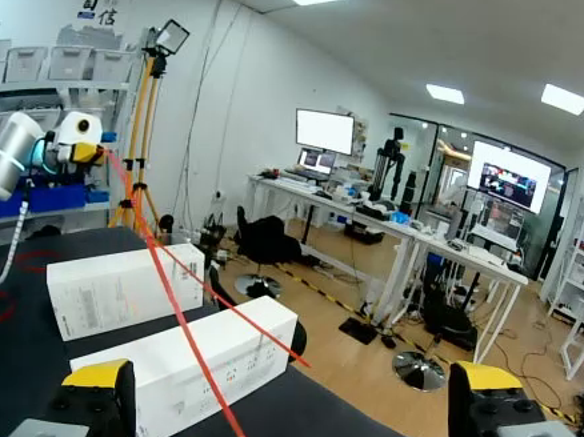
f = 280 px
So how far away from us is the point at (416, 71) in this picture? (in m) Answer: 3.32
what is distance between the point at (247, 269) and the point at (280, 289)
(in m) Answer: 0.40
How far from the camera would you say the point at (283, 185) is? (in m) Answer: 2.23
What distance is there between the point at (339, 96) and the point at (416, 71)? (in m) Answer: 1.31
